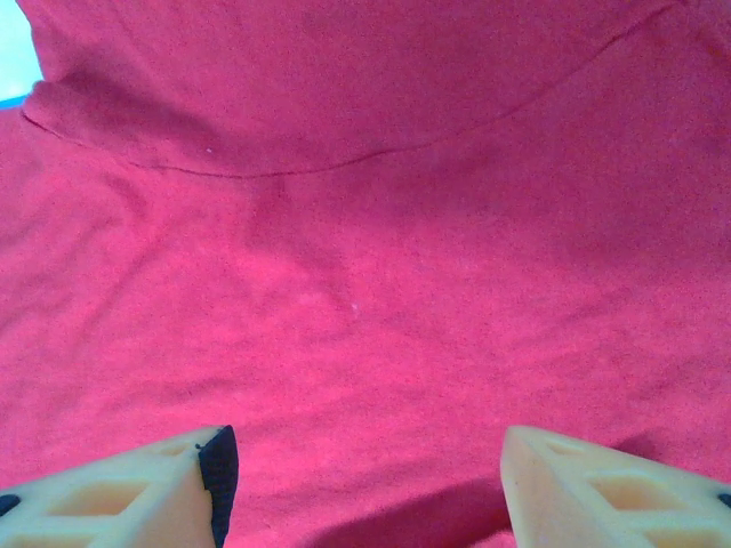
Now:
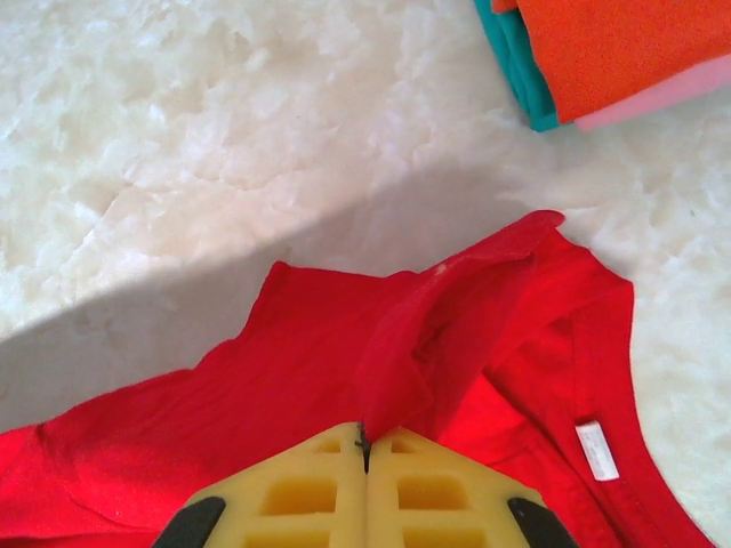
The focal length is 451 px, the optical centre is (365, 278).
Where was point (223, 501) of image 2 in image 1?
on the gripper
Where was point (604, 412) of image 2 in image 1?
out of view
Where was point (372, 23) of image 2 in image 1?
out of view
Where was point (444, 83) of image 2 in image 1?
out of view
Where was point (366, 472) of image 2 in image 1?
on the gripper
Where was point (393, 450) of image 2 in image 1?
on the gripper
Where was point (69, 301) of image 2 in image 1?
out of view
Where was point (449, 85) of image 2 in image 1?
out of view
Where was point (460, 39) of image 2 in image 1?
out of view
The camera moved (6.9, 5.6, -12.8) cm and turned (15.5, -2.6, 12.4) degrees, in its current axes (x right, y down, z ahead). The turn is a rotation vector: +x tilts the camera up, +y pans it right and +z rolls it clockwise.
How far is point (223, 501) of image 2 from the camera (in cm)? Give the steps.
In image 1: it moves with the camera, so can't triangulate
Depth by eye ≈ 6.3 cm
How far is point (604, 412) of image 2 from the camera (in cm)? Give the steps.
In image 1: out of view, so can't triangulate
Depth by eye ≈ 21.5 cm
